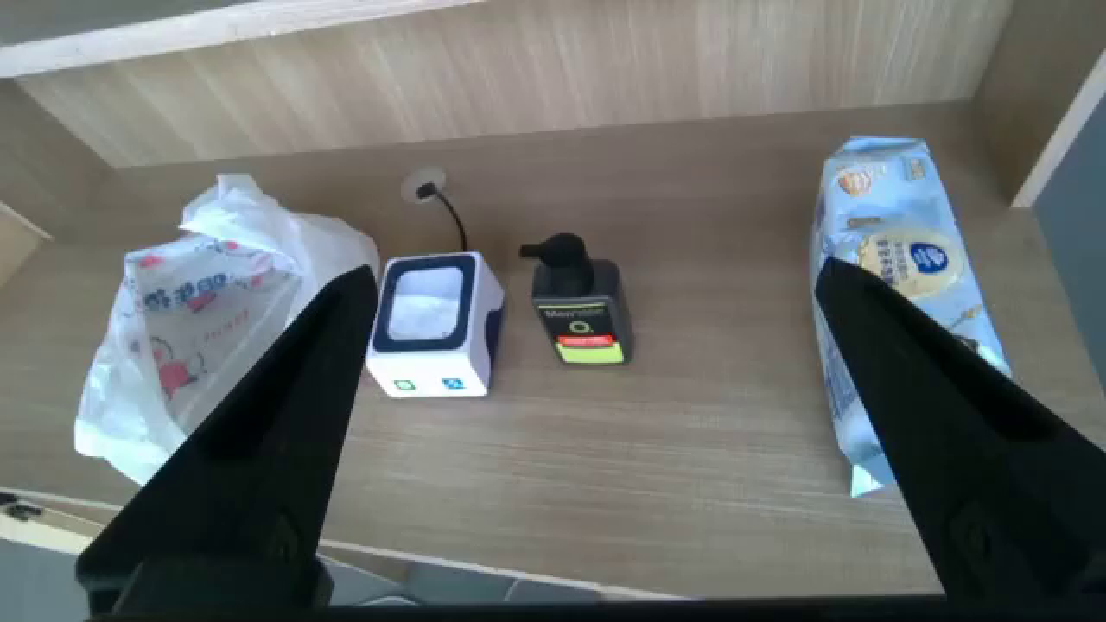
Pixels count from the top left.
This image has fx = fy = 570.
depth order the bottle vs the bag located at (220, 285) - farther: bag
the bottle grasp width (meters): 0.063
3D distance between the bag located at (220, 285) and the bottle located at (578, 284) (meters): 0.420
